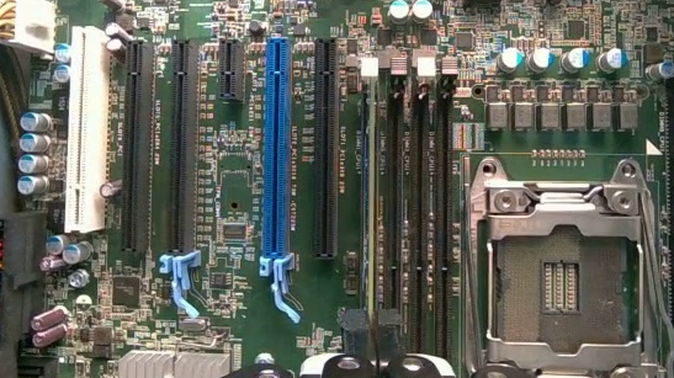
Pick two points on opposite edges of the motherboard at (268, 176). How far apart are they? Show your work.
Actual size ≈ 27.3 cm
Endpoints: (27, 177), (672, 175)
Apparent size = √((672 − 27)² + (177 − 175)²) = 645 px
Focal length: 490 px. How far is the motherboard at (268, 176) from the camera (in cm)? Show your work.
Depth = focal length × actual size / apparent size = 490 × 27.3 / 645 = 20.7 cm
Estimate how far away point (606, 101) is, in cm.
20.1
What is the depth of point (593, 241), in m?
0.195
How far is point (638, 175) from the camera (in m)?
0.198
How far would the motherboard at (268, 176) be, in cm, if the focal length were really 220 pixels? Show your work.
Depth = focal length × actual size / apparent size = 220 × 27.3 / 645 = 9.3 cm
